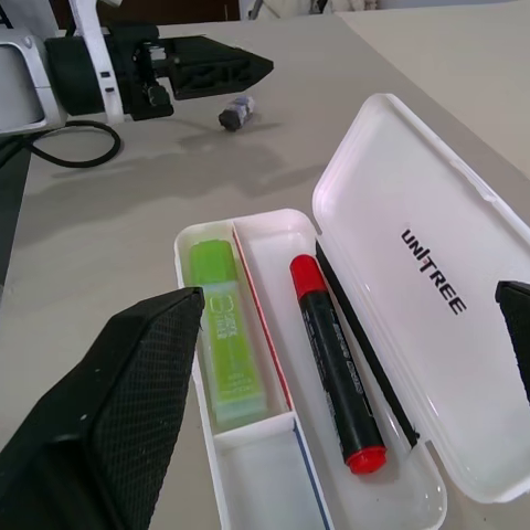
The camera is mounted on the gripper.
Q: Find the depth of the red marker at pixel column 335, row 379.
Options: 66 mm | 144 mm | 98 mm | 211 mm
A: 211 mm
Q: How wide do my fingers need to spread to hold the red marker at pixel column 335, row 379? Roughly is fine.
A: 18 mm
